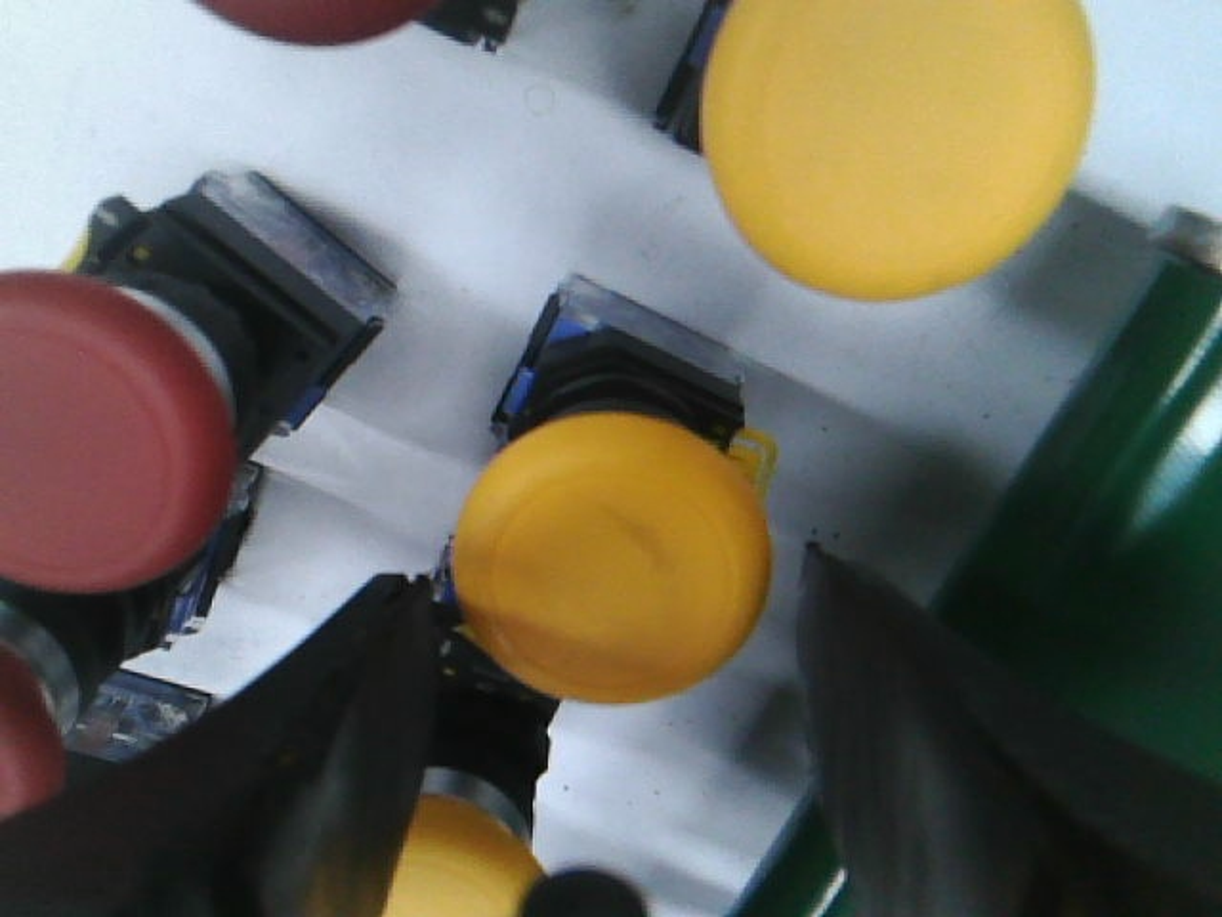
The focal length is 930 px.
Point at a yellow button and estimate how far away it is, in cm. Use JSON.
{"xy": [892, 142], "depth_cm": 9.3}
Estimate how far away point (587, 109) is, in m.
0.165
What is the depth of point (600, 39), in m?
0.161
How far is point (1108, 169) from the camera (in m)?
0.166
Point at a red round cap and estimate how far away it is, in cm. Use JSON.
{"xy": [117, 428], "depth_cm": 10.5}
